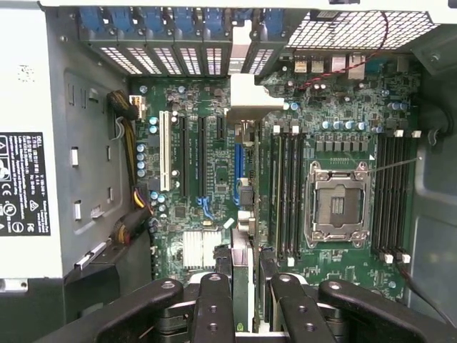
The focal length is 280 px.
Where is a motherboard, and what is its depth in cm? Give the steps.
Position in the image: (333, 203)
Opposite edges: (138, 175), (412, 179)
Size in pixels = sqrt((412 - 138)**2 + (179 - 175)**2) = 274 px
Real size ~ 31.6 cm
Depth = focal length * real size / size in pixels = 280 * 31.6 / 274 = 32.3 cm
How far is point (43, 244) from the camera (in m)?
0.175
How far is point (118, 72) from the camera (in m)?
0.278
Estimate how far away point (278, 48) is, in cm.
21.3
